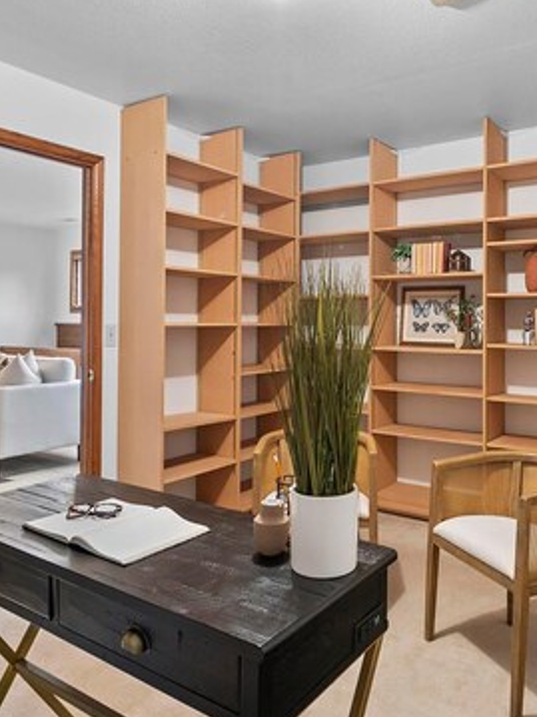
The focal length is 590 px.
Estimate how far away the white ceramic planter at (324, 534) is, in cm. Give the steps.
Edges: (324, 496), (324, 580)
Real size ≈ 17.4 cm
Size in the image = 580 - 496 = 84 px
Depth = focal length * real size / size in the image = 590 * 17.4 / 84 = 122.2 cm
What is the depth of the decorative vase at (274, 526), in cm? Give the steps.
Edges: (272, 492), (271, 561)
Real size ≈ 15.5 cm
Size in the image = sqrt((272 - 271)^2 + (561 - 492)^2) = 69 px
Depth = focal length * real size / size in the image = 590 * 15.5 / 69 = 132.5 cm
